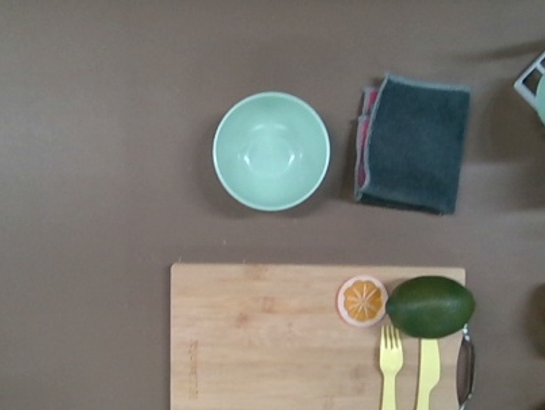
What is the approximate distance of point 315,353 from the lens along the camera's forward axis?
58.5 cm

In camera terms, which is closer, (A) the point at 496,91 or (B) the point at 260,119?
(B) the point at 260,119

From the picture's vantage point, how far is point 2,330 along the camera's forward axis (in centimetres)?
57.9

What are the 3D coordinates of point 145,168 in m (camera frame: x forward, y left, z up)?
(0.589, 0.145, 0.041)

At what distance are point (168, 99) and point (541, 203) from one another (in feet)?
1.432

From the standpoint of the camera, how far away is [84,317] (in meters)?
0.585

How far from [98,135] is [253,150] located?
178 mm

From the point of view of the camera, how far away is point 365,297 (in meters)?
0.584

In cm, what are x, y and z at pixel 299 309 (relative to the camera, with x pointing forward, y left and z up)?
(58.4, -2.9, -11.7)

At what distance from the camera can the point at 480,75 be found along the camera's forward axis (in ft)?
1.997

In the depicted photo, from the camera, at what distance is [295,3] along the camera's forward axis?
598 mm

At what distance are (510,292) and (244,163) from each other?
33.7 centimetres

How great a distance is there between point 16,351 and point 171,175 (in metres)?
0.275

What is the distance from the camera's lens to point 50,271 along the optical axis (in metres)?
0.582

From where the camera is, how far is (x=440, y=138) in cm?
58.9

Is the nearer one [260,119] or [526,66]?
[260,119]

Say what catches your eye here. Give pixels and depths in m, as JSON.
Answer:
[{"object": "cutting board", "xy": [268, 366], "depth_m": 0.582}]
